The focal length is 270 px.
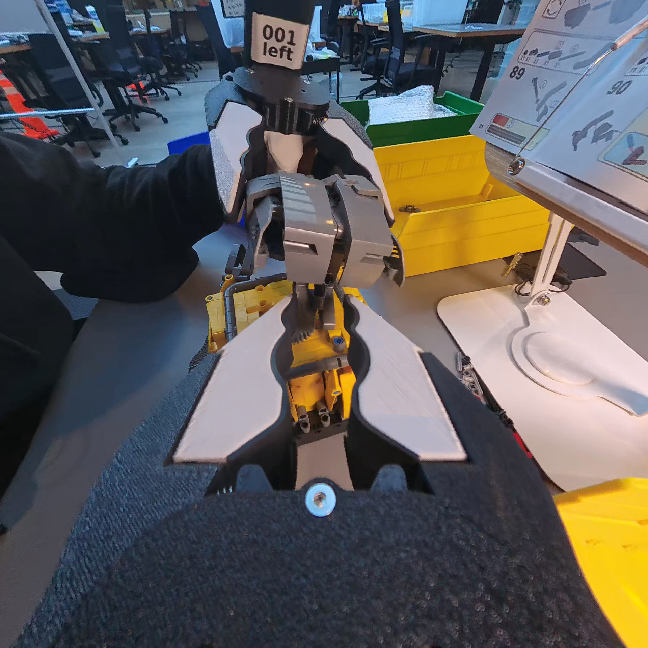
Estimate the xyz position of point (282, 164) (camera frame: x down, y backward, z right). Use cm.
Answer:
(-12.5, -21.4, -3.3)

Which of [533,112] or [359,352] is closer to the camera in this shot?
[359,352]

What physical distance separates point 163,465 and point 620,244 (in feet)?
0.841

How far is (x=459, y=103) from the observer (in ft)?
2.094

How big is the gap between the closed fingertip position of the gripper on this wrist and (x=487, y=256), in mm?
339

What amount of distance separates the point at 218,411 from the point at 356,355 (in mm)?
52

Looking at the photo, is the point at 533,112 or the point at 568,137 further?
the point at 533,112

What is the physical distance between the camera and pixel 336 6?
4492mm

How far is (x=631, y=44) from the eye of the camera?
167mm

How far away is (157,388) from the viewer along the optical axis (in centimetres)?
28.1

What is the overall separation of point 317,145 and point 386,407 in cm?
20.1

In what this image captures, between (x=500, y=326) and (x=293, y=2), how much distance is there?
1.100 feet

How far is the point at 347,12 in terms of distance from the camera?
4.618 meters

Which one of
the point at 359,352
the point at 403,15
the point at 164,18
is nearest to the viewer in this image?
the point at 359,352

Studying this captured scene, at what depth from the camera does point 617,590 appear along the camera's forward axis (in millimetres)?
172

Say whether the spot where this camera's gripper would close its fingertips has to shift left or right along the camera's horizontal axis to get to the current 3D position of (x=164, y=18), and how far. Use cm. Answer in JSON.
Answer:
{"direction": "left", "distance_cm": 258.8}

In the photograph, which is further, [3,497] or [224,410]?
[3,497]

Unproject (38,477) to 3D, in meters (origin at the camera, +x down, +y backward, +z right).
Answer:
(0.131, -0.231, -0.242)

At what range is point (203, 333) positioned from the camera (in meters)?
0.329

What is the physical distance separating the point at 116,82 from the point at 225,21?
90.91 inches

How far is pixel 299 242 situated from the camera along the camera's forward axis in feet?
0.397

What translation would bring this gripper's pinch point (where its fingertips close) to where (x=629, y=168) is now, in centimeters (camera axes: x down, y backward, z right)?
(-7.4, -0.2, 17.4)

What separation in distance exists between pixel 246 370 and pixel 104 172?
14.39 inches

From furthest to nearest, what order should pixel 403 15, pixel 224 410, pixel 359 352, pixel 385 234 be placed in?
pixel 403 15 > pixel 385 234 > pixel 359 352 > pixel 224 410

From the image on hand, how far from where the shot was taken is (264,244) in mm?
136

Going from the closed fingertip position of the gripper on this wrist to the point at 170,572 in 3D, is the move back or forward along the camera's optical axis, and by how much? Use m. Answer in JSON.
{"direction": "back", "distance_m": 0.110}

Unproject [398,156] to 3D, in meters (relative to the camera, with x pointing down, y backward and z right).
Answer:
(-0.274, -0.443, 0.121)
